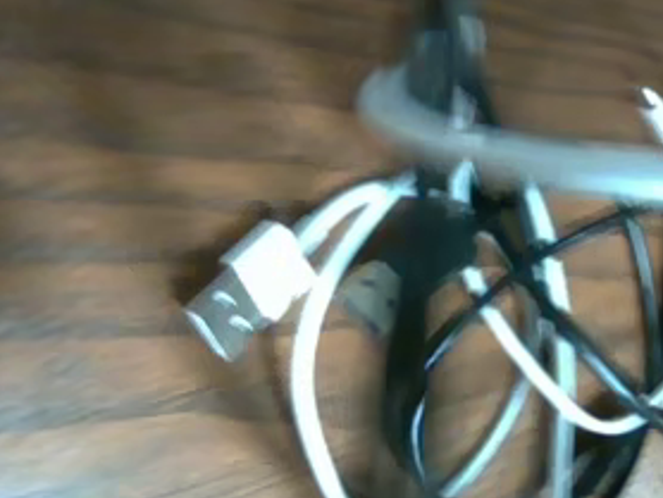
* **the plug located at x=242, y=303 length estimate:** 3 cm
